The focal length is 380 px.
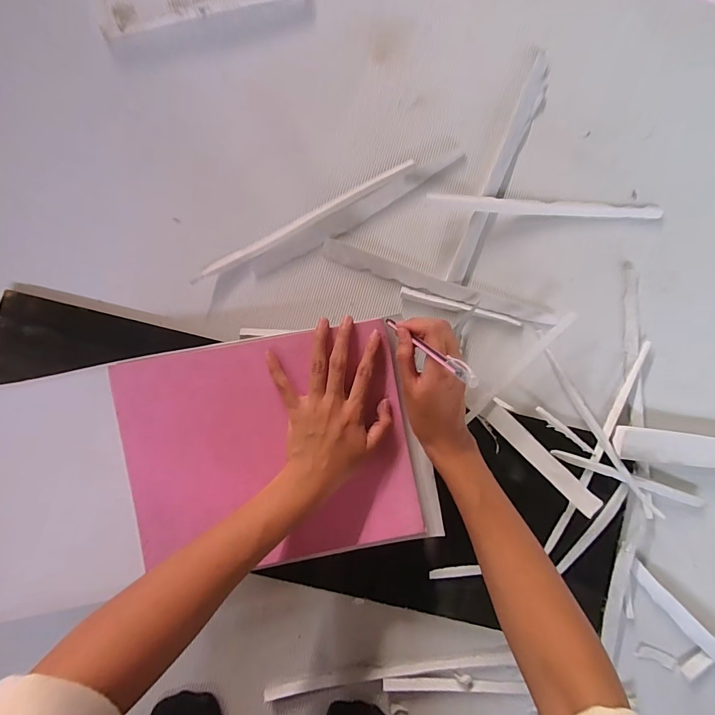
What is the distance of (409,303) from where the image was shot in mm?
424

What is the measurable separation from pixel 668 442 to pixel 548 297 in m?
0.195

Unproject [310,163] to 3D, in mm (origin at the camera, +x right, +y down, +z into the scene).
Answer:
(-56, -228, 449)

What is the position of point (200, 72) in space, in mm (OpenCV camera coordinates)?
(-173, -315, 421)

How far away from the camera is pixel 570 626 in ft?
0.907

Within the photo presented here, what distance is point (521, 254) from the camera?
43.4 centimetres

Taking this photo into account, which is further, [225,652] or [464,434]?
[225,652]

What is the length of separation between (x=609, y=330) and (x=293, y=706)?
53.7cm

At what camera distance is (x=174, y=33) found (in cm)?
41.4

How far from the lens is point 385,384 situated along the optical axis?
0.382 meters

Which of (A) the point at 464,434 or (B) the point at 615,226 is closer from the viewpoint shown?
(A) the point at 464,434

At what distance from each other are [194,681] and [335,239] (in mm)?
506

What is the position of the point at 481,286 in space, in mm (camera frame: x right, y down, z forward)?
(139, -80, 427)

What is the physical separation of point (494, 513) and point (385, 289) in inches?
9.73

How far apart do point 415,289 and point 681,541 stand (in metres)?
0.410

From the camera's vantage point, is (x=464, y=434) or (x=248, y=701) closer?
(x=464, y=434)

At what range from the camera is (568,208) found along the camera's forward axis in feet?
1.377

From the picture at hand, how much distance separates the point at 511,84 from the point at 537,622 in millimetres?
521

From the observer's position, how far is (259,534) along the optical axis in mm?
305

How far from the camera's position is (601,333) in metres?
0.423

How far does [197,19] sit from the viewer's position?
1.356ft
